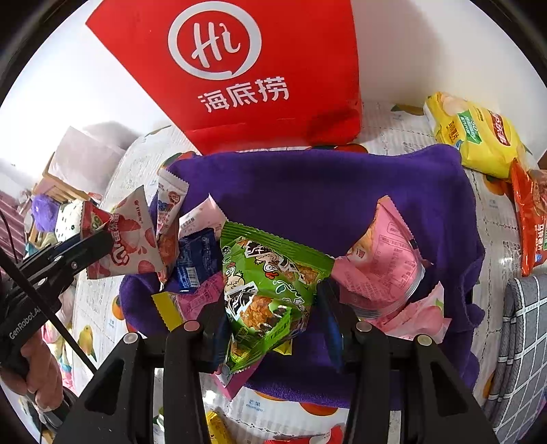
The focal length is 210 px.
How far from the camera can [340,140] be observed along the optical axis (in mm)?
219

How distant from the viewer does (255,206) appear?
0.218m

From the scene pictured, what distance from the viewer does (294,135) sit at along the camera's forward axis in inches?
8.72

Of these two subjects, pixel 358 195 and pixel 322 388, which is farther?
pixel 358 195

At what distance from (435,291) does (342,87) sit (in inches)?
6.77

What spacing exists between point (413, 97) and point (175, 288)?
40.6cm

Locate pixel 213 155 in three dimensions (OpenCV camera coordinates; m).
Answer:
(-0.074, -0.088, 0.223)

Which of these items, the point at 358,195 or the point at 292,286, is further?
the point at 358,195

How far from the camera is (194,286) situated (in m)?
0.193

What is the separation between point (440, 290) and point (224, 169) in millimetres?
226

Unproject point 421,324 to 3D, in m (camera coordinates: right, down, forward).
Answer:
(0.081, 0.052, 0.092)

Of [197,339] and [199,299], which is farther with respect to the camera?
[199,299]

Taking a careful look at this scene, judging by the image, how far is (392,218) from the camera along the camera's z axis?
0.420 ft

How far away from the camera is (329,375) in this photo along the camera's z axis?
139 millimetres

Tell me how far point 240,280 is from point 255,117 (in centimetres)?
17.9

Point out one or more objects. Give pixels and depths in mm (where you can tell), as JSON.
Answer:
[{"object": "red wrapper", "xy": [328, 437]}, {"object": "green snack packet", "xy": [270, 290], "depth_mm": 88}, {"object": "purple cloth", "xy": [325, 205], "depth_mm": 197}]

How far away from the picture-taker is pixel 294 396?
117 millimetres

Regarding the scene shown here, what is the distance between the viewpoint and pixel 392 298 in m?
0.115
